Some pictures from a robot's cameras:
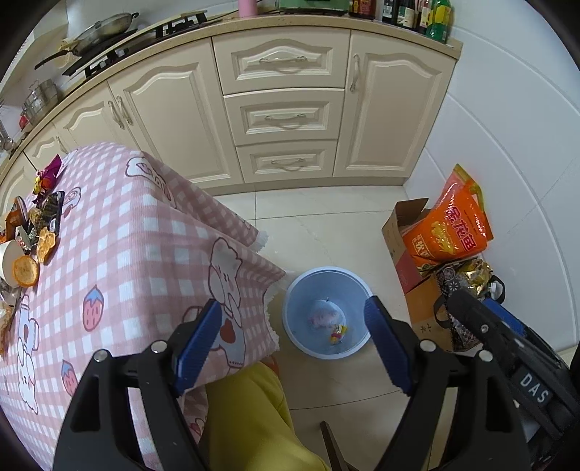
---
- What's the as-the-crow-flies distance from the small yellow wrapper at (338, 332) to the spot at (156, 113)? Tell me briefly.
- Approximately 39.8 in.
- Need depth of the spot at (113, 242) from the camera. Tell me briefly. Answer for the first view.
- 4.9 in.
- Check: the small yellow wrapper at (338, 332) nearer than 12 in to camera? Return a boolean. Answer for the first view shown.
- false
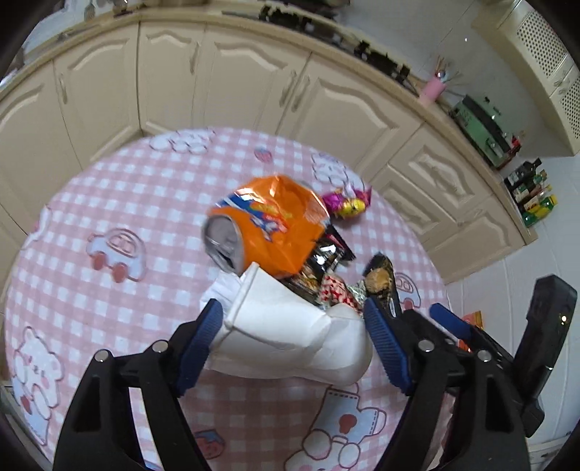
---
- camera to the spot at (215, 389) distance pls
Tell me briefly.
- That's 5.3 in.
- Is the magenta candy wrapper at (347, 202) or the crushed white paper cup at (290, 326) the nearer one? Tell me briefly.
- Closer: the crushed white paper cup
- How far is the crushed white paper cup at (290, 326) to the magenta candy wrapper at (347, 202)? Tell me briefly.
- roughly 5.9 in
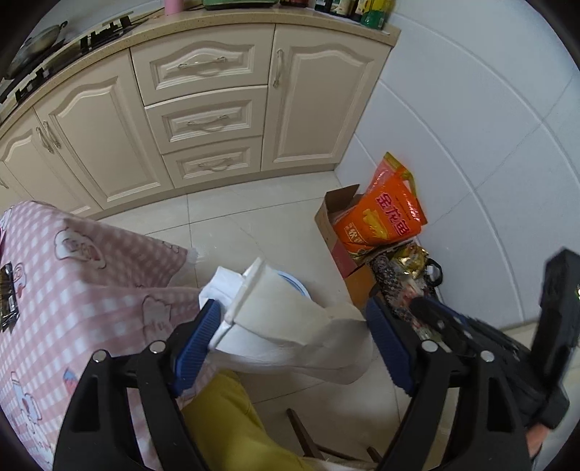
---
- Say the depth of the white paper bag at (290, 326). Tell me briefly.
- Somewhere near 4.2 in.
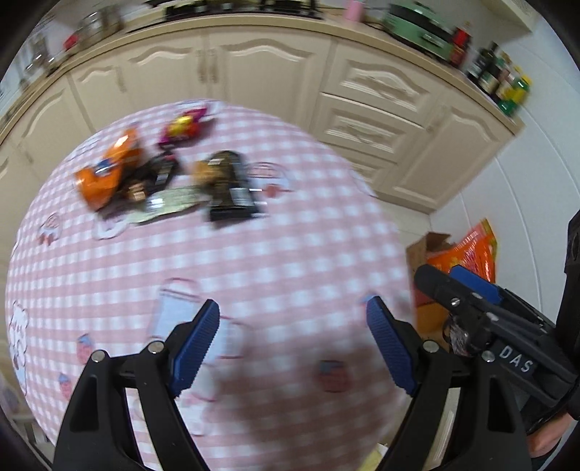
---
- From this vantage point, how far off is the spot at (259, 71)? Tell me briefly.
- Depth: 22.5 in.
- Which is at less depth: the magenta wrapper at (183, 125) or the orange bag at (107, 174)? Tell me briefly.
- Going with the orange bag.
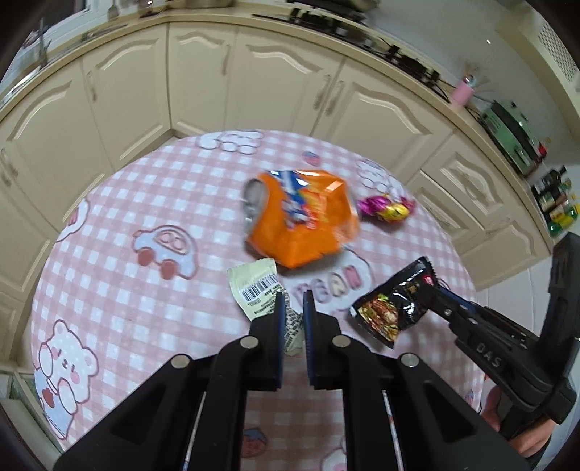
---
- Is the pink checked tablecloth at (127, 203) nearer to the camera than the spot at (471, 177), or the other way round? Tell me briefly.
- I'd say the pink checked tablecloth at (127, 203).
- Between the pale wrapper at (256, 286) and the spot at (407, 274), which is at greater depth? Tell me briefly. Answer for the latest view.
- That would be the spot at (407, 274).
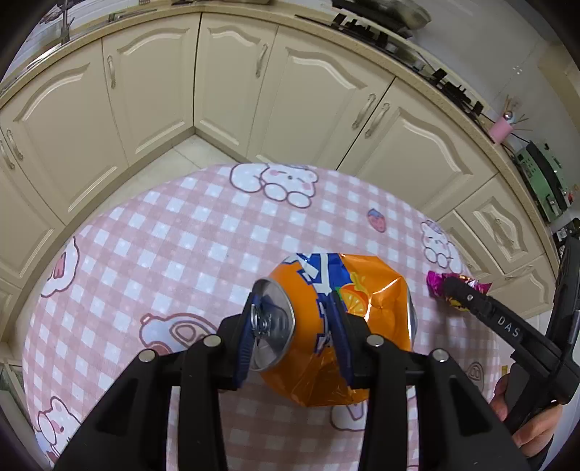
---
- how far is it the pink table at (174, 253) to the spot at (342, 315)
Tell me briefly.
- The distance is about 4.6 in.
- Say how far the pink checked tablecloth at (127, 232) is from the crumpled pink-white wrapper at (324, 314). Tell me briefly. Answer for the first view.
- roughly 27.9 in
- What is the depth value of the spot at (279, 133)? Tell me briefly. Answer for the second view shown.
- 30.4 in, roughly.
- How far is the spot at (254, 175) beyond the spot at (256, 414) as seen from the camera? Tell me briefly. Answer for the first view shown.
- Just about 28.0 in.
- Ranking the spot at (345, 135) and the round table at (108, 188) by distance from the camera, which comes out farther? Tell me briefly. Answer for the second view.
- The spot at (345, 135) is further away.
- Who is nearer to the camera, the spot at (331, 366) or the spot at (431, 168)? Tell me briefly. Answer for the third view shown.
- Going with the spot at (331, 366).
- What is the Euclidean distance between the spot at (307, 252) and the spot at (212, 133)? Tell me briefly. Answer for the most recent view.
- Estimated: 43.5 in.
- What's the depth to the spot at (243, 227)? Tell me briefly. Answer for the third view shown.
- It's about 37.5 in away.
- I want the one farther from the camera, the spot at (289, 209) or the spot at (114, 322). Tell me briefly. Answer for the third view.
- The spot at (289, 209) sits farther back.
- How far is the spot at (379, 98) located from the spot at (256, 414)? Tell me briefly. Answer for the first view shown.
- approx 35.9 in
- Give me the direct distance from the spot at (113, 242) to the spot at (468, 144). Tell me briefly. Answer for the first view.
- Just about 35.9 in.
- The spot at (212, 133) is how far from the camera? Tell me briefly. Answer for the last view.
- It's 39.9 in away.
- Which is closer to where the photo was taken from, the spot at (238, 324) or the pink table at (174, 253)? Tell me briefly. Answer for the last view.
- The spot at (238, 324) is closer to the camera.
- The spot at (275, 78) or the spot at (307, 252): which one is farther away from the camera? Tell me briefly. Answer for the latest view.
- Looks like the spot at (275, 78).
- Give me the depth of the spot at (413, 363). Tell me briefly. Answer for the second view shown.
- The camera is 2.5 in from the spot at (413, 363).
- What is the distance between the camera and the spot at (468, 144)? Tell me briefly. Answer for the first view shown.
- That's 21.0 in.
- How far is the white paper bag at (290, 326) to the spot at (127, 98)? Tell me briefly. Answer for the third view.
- Estimated: 29.7 in.
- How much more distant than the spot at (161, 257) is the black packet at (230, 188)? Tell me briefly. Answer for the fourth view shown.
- By about 1.1 in.
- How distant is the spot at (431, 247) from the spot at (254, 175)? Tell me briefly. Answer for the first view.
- Estimated: 30.6 in.
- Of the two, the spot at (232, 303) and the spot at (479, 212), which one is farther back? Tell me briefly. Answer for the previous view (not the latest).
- It would be the spot at (479, 212).
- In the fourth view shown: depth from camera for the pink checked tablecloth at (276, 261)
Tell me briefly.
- 7.3 in from the camera.
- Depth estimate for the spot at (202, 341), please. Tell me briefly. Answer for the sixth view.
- Looks like 2.9 in.
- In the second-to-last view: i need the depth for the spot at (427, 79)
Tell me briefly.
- Maybe 22.9 in.
